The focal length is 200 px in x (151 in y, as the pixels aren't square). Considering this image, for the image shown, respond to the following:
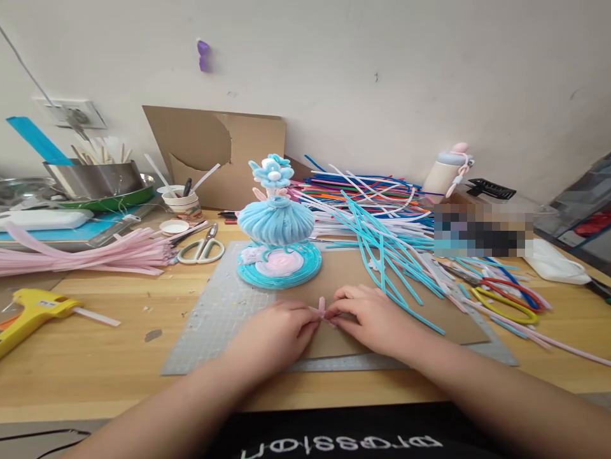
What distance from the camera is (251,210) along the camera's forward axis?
24.9 centimetres

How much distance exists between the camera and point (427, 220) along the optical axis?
48.1 centimetres

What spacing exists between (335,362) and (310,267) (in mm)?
175

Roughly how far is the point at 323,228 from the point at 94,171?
1.728 ft

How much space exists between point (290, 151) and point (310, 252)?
37.0cm

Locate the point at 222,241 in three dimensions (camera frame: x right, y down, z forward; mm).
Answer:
(-188, 35, 465)

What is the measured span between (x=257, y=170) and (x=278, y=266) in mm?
228

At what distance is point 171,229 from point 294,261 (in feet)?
1.027

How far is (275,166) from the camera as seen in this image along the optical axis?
213 mm

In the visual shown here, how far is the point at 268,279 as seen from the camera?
343 millimetres

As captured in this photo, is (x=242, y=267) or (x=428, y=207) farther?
(x=428, y=207)

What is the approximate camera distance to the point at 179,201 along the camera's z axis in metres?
0.480

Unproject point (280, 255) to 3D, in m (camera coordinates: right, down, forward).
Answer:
(-0.049, 0.068, 0.393)

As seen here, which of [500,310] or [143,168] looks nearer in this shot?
[500,310]

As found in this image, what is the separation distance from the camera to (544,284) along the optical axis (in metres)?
0.372

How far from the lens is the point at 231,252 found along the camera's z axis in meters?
0.435

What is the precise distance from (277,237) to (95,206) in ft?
1.524

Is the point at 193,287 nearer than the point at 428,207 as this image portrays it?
Yes

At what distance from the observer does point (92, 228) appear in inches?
17.05

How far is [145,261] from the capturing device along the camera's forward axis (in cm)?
39.1

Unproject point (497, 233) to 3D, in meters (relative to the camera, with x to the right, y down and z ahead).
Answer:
(0.500, 0.014, 0.509)
